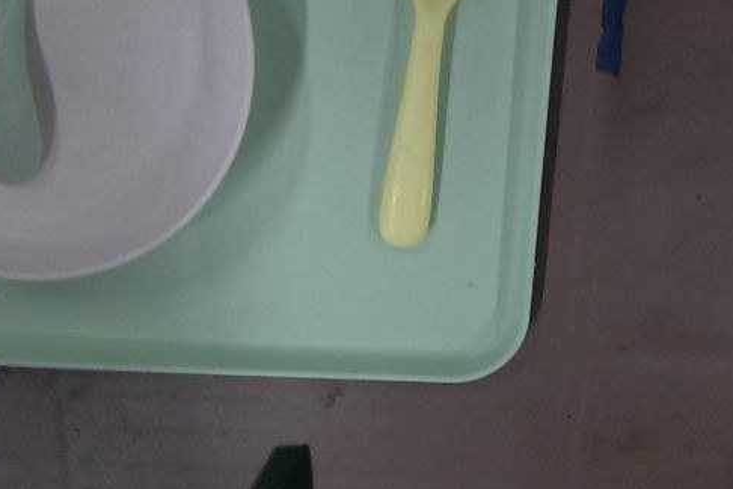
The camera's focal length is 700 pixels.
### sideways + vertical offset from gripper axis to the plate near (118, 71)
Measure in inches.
6.3 to the left, 3.9 up

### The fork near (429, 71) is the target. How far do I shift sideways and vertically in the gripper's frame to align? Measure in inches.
1.2 to the left, 3.9 up

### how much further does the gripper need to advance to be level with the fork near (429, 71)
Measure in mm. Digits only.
141

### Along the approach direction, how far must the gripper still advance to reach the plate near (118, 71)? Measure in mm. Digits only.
139

